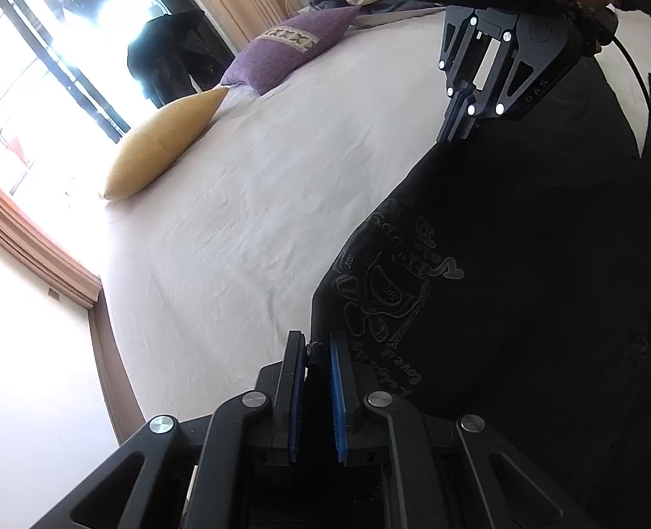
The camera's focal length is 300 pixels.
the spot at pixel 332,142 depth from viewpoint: 397 millimeters
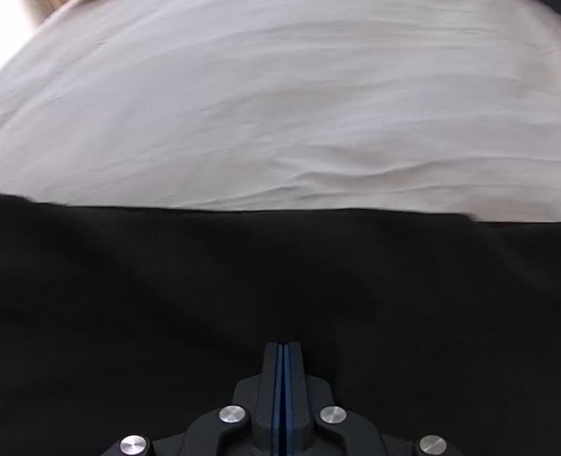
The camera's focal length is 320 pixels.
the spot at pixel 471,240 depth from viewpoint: 117 millimeters
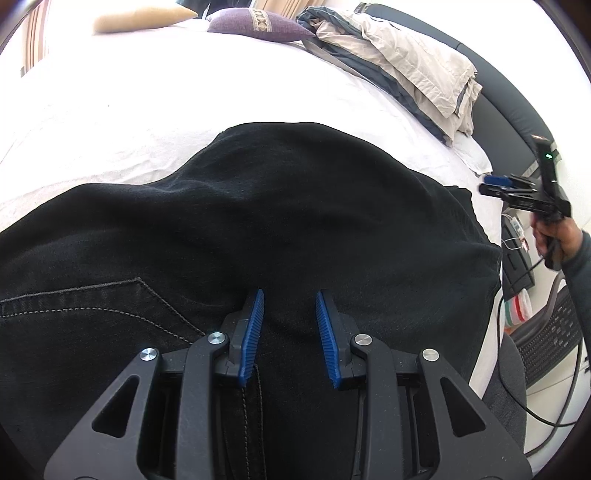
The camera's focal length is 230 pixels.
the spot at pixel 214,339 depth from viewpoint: 75 millimeters
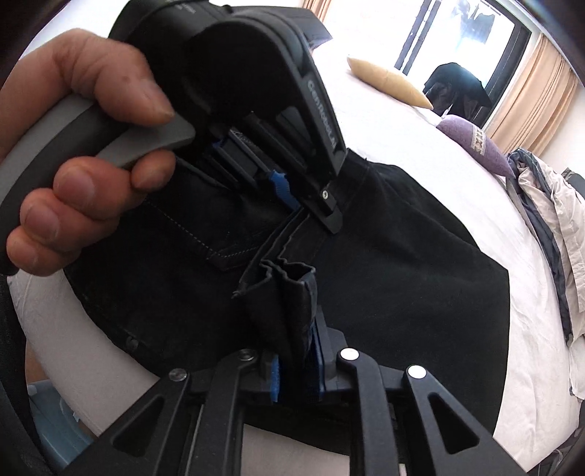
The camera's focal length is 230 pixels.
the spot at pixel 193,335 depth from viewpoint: 101 millimeters
